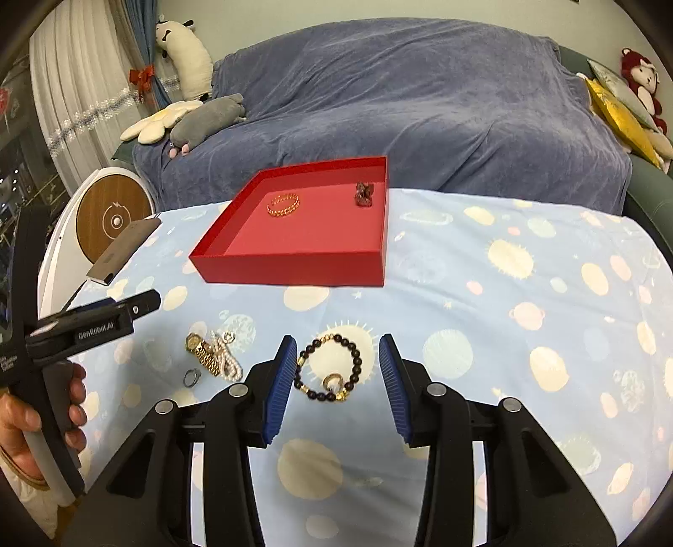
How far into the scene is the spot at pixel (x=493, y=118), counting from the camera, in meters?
0.652 meters, roughly.
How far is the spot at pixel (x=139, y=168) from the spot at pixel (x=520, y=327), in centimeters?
Straight line: 151.5 centimeters.
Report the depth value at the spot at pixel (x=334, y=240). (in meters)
Depth: 0.337 meters.
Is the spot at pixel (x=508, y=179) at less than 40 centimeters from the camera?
no
